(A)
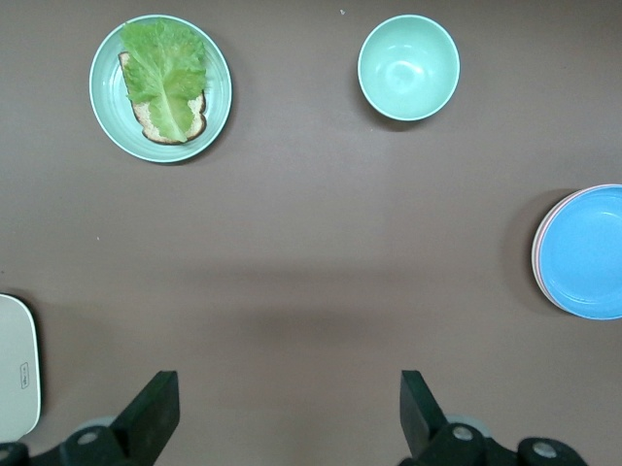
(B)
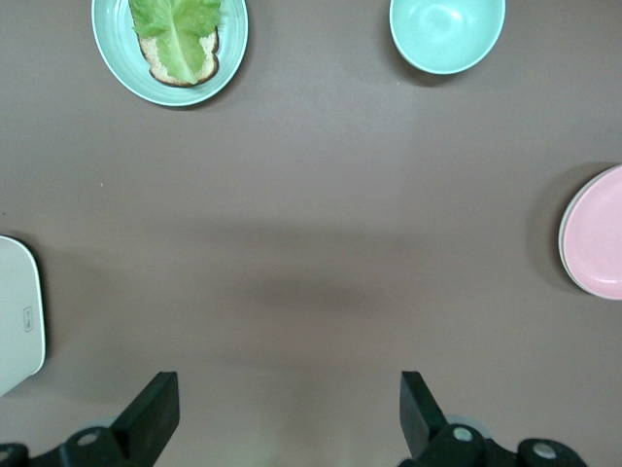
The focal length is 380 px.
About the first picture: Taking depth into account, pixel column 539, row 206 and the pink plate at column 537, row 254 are 7.6 cm apart.
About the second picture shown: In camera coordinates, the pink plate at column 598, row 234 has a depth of 52.7 cm.
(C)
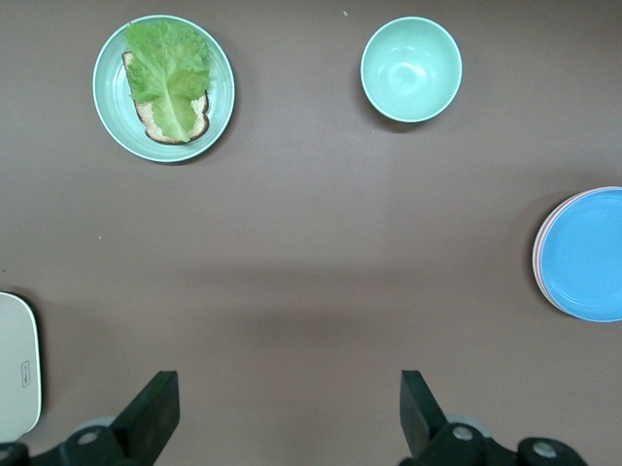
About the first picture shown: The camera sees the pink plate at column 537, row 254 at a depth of 54.7 cm.
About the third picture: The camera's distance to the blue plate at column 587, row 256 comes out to 56.4 cm.
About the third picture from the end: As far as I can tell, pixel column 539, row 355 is 59.4 cm from the camera.
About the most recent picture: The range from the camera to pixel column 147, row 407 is 12.3 cm.
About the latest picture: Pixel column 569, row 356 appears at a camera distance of 59.5 cm.
